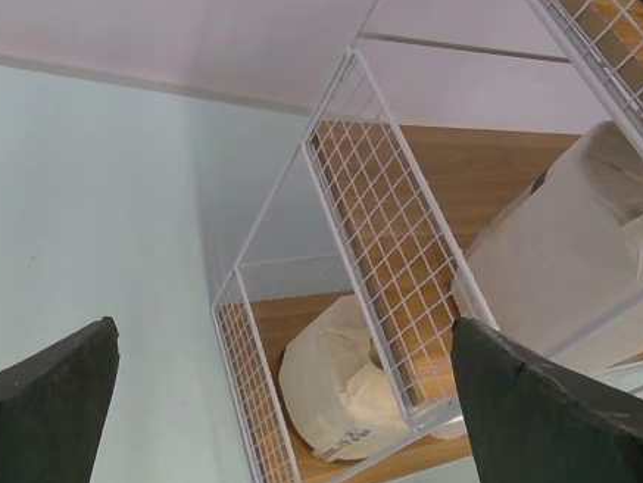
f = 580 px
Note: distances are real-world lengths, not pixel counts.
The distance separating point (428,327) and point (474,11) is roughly 525 millimetres.
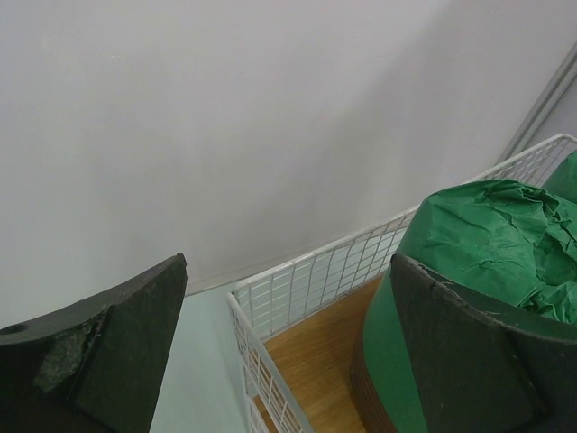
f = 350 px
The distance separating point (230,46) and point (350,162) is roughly 305 millimetres.
